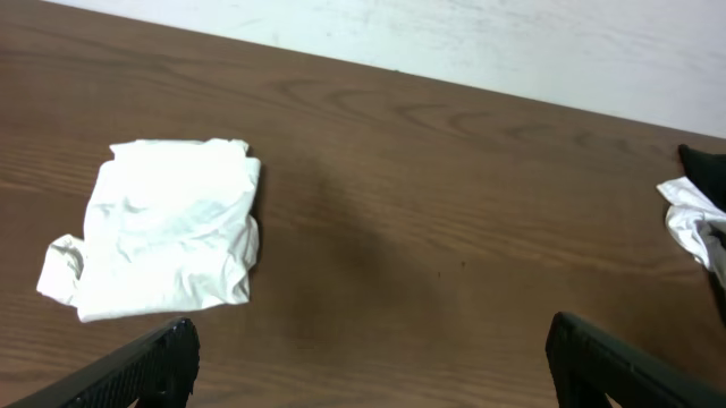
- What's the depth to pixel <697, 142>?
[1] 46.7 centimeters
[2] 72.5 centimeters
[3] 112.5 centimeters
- 2
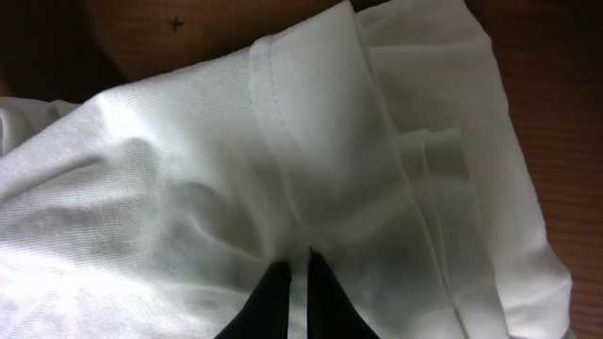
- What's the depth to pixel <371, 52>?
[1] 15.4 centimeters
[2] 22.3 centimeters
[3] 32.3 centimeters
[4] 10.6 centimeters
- 4
